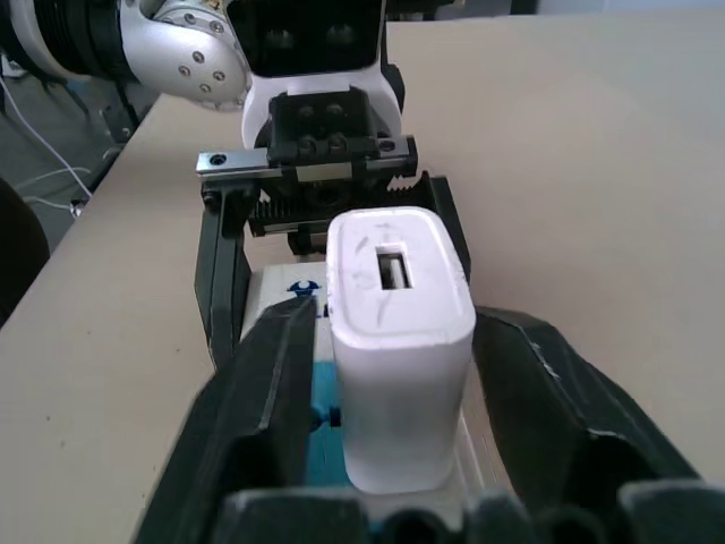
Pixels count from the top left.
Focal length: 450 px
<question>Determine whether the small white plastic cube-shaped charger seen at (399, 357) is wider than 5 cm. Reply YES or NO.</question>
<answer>NO</answer>
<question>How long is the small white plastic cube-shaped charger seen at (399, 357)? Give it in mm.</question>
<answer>about 63 mm</answer>
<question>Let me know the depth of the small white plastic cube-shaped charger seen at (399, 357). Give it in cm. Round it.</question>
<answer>about 8 cm</answer>
